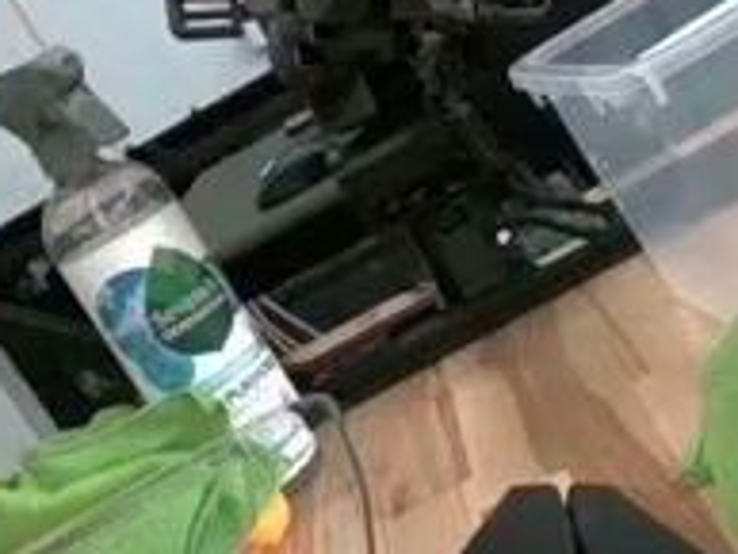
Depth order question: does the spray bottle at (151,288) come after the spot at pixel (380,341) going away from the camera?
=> no
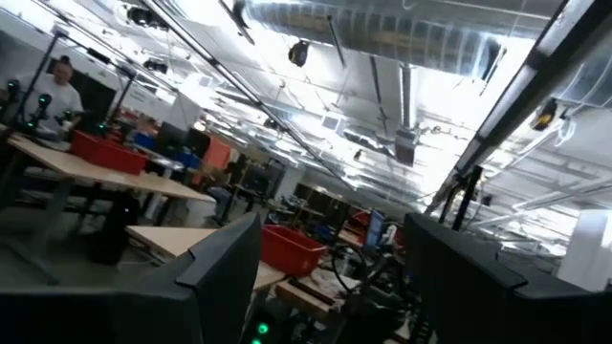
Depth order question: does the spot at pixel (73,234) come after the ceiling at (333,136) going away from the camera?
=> no
